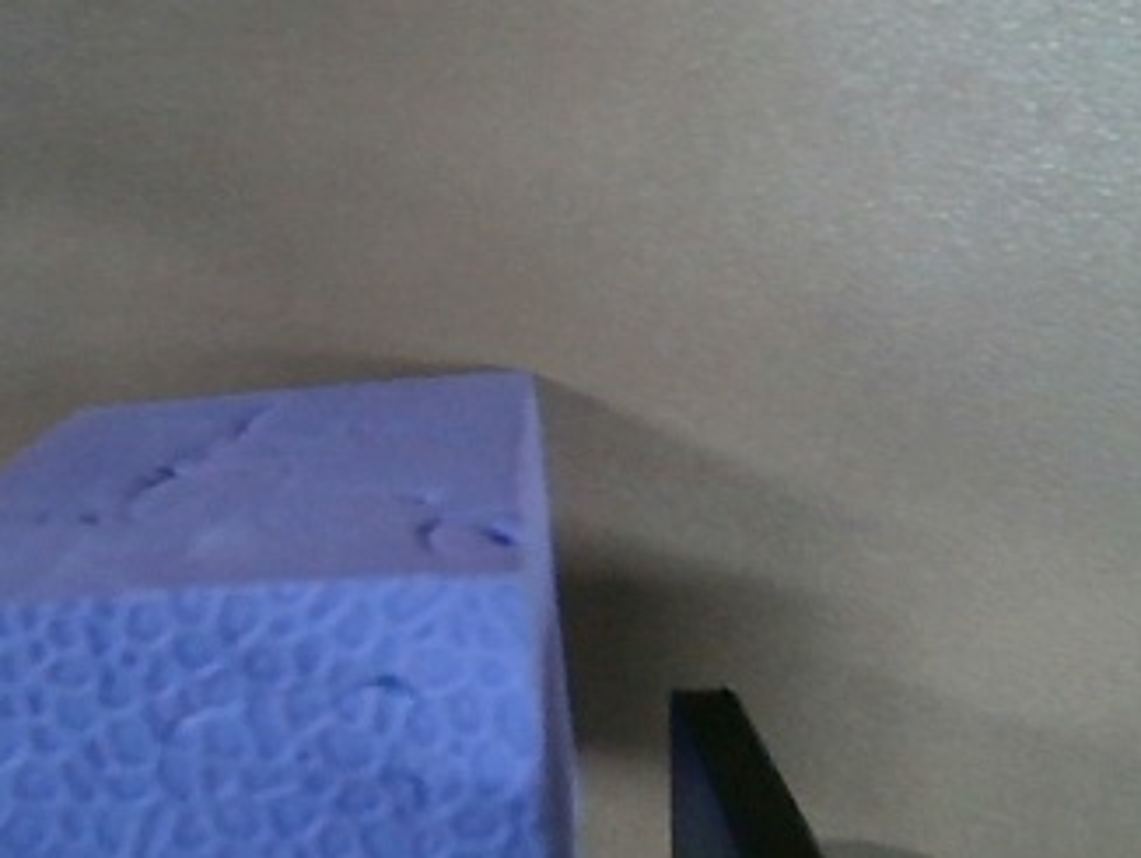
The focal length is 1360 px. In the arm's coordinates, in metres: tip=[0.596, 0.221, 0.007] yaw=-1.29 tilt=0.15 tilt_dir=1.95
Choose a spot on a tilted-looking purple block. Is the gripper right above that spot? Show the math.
Tilted-looking purple block: at (201, 723)
Where the gripper would land: (311, 723)
Error right in the image ≈ 0.003 m
Error up in the image ≈ 0.027 m
Image right, in the arm's axes = (cos(yaw), sin(yaw)) = (cos(-1.29), sin(-1.29)) = (0.277, -0.961)
Image up, in the arm's axes = (-sin(yaw), cos(yaw)) = (0.961, 0.277)
Move = error right × image right + error up × image up = 0.003 × (0.277, -0.961) + 0.027 × (0.961, 0.277) = (0.027, 0.005) m
Goal = tip + move = (0.596, 0.221) + (0.027, 0.005) = (0.623, 0.226) m
Distance to move = √(0.027² + 0.005²) = 0.027 m
Lined up (within 0.02 m)? 0.027 ≥ 0.02, so no
